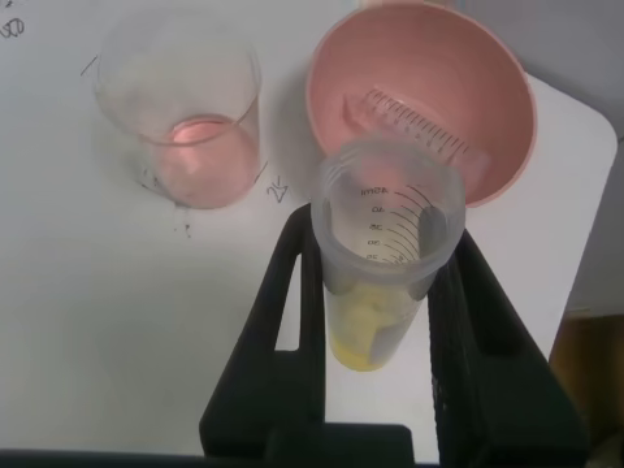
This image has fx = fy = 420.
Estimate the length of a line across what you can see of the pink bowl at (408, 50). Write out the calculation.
Physical span ≈ 14.9 cm
Opposite edges: (315, 55), (535, 135)
Span in pixels = √((535 - 315)² + (135 - 55)²) = 234 px
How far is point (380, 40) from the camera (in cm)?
29.7
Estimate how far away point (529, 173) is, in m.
0.349
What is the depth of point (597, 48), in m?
0.332
